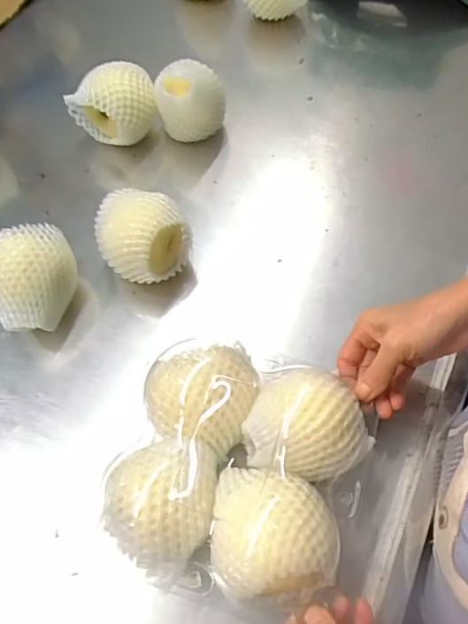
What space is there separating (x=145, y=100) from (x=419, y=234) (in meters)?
0.351

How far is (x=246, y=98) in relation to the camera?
68.5 centimetres

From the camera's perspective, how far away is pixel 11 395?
0.480 metres

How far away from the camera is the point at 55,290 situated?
0.480m

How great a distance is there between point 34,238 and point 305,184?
31.3cm

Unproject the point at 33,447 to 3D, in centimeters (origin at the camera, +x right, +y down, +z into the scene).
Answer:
(-18.7, 12.6, 45.5)

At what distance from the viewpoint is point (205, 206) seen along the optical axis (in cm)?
59.2

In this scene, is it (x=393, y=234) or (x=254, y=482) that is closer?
(x=254, y=482)

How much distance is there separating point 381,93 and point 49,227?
0.480m

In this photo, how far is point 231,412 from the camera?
1.267 feet

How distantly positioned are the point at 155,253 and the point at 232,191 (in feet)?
0.538

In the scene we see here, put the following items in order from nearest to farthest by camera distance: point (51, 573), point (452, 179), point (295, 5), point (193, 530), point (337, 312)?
point (193, 530) → point (51, 573) → point (337, 312) → point (452, 179) → point (295, 5)

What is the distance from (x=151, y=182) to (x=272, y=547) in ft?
1.617

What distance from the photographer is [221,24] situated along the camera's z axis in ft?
2.566

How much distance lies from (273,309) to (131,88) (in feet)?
0.999

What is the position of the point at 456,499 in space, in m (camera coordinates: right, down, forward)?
(0.149, 0.126, 0.328)

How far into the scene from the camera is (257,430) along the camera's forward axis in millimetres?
362

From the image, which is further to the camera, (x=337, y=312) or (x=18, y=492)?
(x=337, y=312)

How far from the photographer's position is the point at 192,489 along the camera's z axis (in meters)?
0.353

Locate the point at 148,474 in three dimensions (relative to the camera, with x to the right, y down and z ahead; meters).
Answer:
(-0.063, 0.119, 0.356)

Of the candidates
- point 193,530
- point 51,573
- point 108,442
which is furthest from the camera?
point 108,442

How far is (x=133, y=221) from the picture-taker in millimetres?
472

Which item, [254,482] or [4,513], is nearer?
[254,482]
